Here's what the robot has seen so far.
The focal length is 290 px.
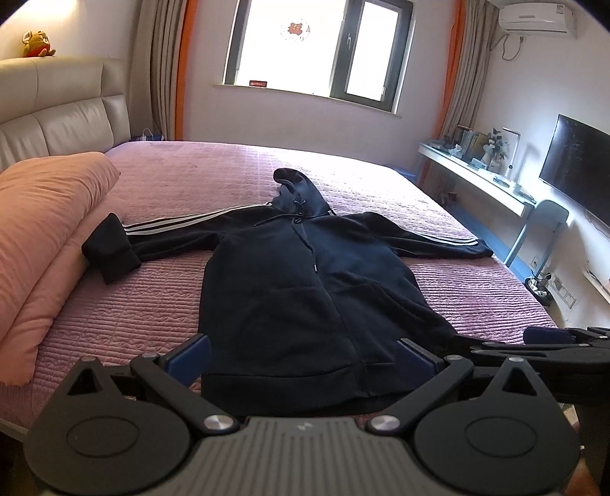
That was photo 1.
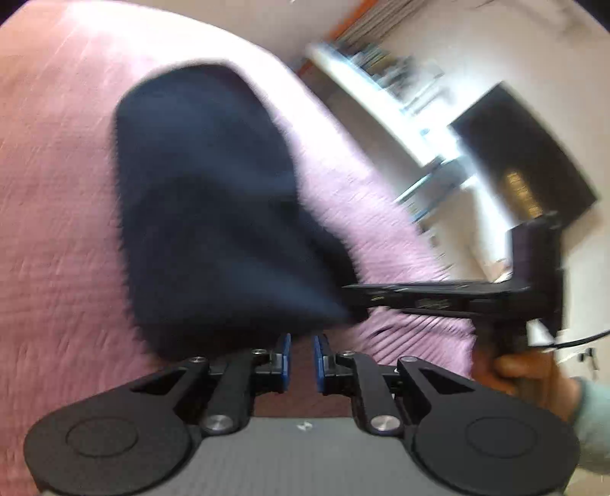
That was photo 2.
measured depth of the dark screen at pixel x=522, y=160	1.25 m
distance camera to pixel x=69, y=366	0.12 m
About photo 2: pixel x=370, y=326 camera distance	0.33 m
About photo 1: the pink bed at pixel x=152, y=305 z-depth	0.46 m
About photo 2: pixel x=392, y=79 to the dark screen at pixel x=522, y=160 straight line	1.07 m
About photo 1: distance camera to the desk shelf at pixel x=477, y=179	1.60 m
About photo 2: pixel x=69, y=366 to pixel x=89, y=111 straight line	0.32 m
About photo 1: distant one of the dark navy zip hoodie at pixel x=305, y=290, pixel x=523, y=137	pixel x=523, y=137
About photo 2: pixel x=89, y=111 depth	0.25 m
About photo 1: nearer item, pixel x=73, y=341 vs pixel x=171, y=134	pixel x=73, y=341
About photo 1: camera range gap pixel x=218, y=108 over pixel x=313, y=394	1.61 m
